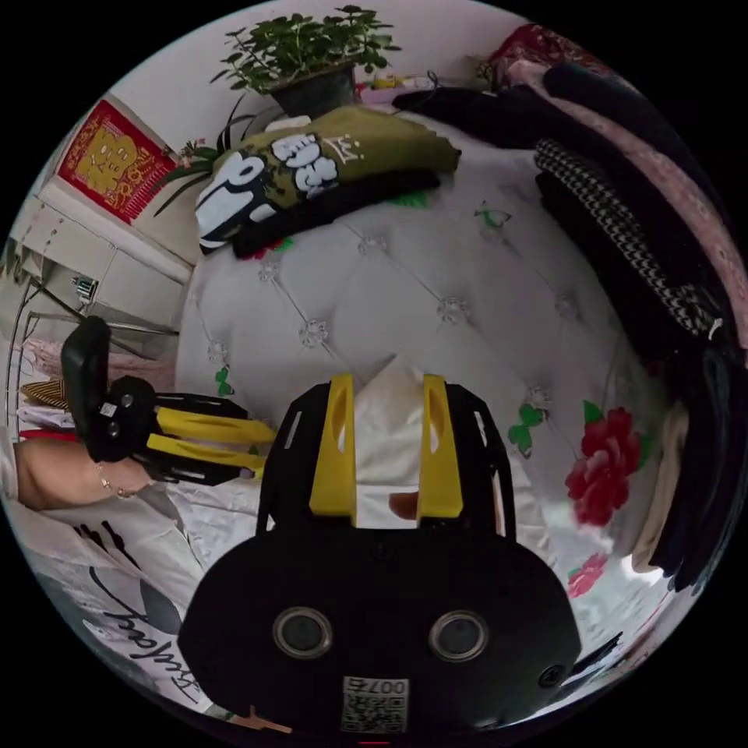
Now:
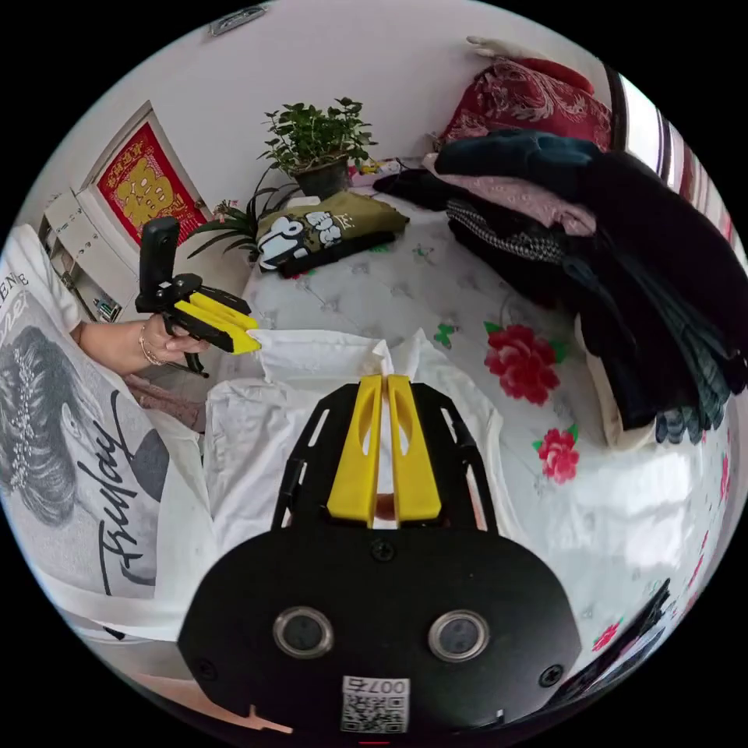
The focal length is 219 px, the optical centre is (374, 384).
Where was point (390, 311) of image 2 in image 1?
[435, 360]
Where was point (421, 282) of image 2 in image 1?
[494, 292]
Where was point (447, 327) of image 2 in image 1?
[532, 412]
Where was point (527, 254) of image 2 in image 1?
[678, 316]
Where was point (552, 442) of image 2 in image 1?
[589, 569]
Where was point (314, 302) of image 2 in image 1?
[288, 316]
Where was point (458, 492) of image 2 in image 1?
on the gripper
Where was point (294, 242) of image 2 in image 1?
[248, 196]
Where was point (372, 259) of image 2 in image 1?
[398, 221]
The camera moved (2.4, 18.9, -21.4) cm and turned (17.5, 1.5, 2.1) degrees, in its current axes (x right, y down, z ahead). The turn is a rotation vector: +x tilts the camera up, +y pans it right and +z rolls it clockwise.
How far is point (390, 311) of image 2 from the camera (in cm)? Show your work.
Same point in image 1: (435, 360)
Lens distortion: small
With the camera's turn undone = (435, 360) rotated by (-17.5, -1.5, -2.1) degrees = (430, 425)
Parallax in y = 425 - 311 = 114 px
Pixels from centre = 425 - 384 = 41 px
Depth = (focal length * move down - pixels from centre * move ahead) / parallax = (219 * 18.9 - 41 * (-21.4)) / 114 = (4139.1 - (-877.4)) / 114 = 5016.5 / 114 = 44.0 cm
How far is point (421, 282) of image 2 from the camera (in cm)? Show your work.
Same point in image 1: (494, 292)
Lens distortion: too large to triangulate
Depth by eye ~ 45.7 cm
